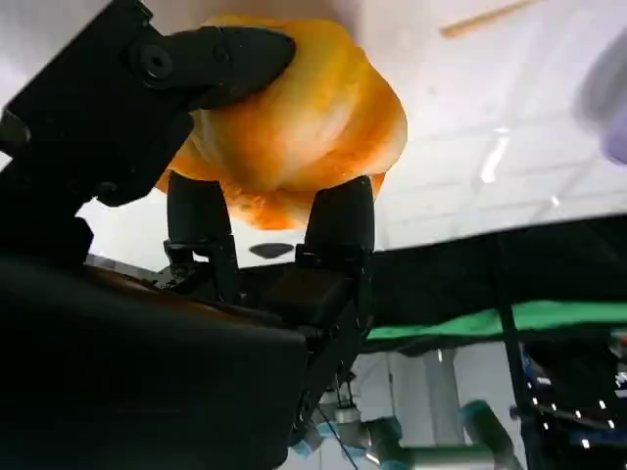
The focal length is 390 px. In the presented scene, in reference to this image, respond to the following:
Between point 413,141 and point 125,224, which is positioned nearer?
point 413,141

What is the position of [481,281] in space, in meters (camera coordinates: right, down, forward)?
(0.327, 0.084, 0.748)

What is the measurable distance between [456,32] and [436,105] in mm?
56

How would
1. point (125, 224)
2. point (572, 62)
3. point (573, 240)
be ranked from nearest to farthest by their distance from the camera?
point (572, 62) < point (125, 224) < point (573, 240)

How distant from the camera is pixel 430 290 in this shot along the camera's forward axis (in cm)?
76.4

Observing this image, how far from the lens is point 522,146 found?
27.5 centimetres

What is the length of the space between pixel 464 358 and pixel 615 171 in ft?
4.450

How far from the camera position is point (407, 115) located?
0.744 feet

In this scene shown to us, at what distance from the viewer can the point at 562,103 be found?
22.4cm

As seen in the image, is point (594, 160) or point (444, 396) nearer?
point (594, 160)

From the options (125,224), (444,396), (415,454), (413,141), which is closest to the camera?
(413,141)

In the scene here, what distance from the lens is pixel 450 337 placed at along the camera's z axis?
1041mm

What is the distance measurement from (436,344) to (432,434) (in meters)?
0.685

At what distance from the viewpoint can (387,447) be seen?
0.995m

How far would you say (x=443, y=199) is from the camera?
1.217ft

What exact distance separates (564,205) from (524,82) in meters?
0.263

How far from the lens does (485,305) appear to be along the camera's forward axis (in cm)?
73.8

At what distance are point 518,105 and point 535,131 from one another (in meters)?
0.043

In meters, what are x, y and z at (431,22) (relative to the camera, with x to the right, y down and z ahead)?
(0.049, -0.091, 0.159)

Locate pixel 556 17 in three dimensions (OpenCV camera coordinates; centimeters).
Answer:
(10.3, -9.4, 16.1)

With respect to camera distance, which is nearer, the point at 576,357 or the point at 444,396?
the point at 444,396

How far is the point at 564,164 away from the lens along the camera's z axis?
31.0cm

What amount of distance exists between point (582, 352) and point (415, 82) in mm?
3289
